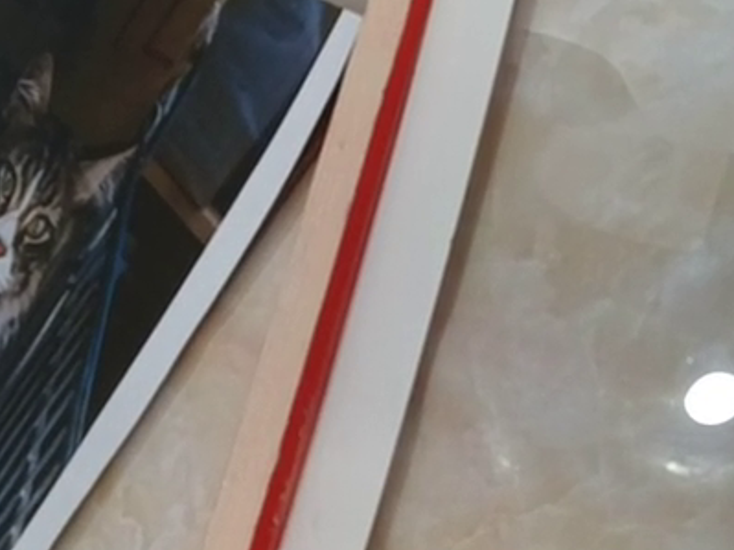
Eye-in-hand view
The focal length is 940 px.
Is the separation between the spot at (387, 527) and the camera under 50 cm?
Yes
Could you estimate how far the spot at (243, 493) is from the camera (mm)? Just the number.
240
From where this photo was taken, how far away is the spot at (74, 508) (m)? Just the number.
0.294
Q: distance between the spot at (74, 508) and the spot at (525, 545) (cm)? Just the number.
15.5
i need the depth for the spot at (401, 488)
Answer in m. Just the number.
0.238
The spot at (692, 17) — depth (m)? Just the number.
0.231
